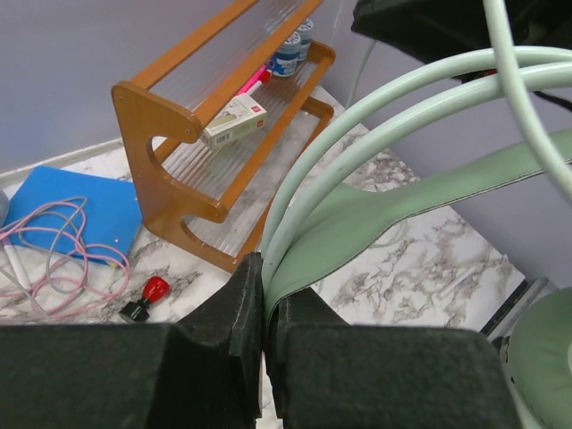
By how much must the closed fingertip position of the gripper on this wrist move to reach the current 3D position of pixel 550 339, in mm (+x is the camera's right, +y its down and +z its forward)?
(140, 43, 27)

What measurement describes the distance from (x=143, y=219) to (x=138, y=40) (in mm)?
304

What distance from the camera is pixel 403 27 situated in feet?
0.700

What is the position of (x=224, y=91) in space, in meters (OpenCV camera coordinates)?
(-0.078, -0.154, 0.421)

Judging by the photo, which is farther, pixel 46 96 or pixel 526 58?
pixel 46 96

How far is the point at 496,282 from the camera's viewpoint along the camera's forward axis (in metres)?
0.718

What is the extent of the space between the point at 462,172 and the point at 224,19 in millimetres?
519

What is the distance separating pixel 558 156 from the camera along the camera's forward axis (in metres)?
0.087

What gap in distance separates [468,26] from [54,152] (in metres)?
0.715

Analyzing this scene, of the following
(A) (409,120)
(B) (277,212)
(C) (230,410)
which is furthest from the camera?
(B) (277,212)

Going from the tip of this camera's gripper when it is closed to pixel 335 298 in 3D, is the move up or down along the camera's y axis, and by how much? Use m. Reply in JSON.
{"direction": "down", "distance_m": 0.122}

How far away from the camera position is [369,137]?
9.0 centimetres

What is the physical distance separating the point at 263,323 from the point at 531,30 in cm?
20.8

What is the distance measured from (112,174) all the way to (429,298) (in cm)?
65.4

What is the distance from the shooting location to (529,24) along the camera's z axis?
18.6 cm

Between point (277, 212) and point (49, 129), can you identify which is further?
point (49, 129)

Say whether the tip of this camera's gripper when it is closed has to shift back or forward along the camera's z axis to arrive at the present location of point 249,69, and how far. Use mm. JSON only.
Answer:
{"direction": "forward", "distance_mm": 306}

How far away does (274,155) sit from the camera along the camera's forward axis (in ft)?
2.574

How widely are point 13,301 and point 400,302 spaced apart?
0.632 m

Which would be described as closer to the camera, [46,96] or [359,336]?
[359,336]

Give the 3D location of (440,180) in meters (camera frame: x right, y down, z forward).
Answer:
(0.044, -0.011, 0.102)

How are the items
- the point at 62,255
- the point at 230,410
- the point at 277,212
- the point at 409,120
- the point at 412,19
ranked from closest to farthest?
the point at 230,410
the point at 409,120
the point at 277,212
the point at 412,19
the point at 62,255

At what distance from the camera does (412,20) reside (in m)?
0.208

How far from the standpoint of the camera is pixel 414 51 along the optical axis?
0.742 feet

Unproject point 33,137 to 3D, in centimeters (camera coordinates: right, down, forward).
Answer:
(-45.0, -14.4, 60.9)

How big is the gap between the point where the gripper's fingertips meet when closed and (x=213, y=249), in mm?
450

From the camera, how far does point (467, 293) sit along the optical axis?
2.256 feet
